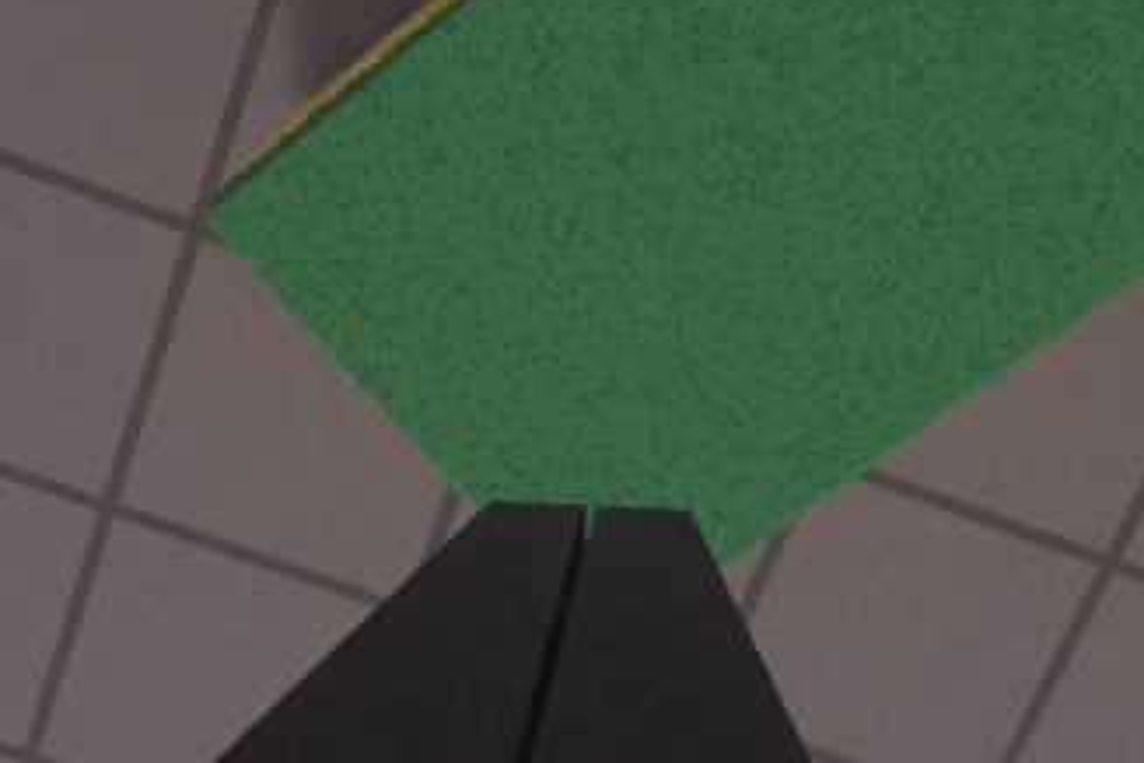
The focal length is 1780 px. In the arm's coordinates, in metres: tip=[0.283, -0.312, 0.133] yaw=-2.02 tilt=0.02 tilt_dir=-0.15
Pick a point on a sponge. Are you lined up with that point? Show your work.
Sponge: pixel (799, 103)
Where the gripper would land: (663, 197)
Offset right in the image: about 0.014 m
Offset up in the image: about 0.011 m
Image right, in the arm's axes = (cos(yaw), sin(yaw)) = (cos(-2.02), sin(-2.02)) = (-0.434, -0.901)
Image up, in the arm's axes = (-sin(yaw), cos(yaw)) = (0.901, -0.434)
Move = offset right * image right + offset up * image up = 0.014 * (-0.434, -0.901) + 0.011 * (0.901, -0.434) = (0.004, -0.017) m
New position = tip + move = (0.283, -0.312) + (0.004, -0.017) = (0.287, -0.329) m
Distance to move = sqrt(0.004^2 + (-0.017)^2) = 0.017 m
Lined up (within 0.02 m)? 0.017 < 0.02, so yes
